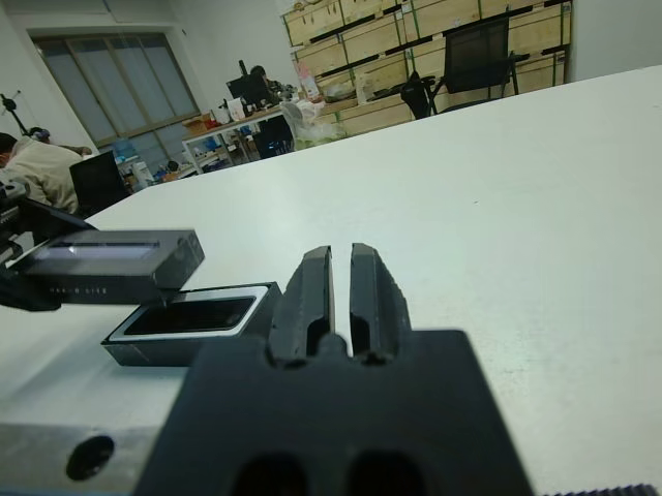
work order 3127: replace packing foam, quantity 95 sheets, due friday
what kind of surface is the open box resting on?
it's resting on a smooth white tabletop.
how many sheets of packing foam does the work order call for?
the work order calls for 95 sheets of packing foam.
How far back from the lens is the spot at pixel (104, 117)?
Around 3.57 m.
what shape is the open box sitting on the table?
rectangular
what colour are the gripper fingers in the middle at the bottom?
black or dark grey
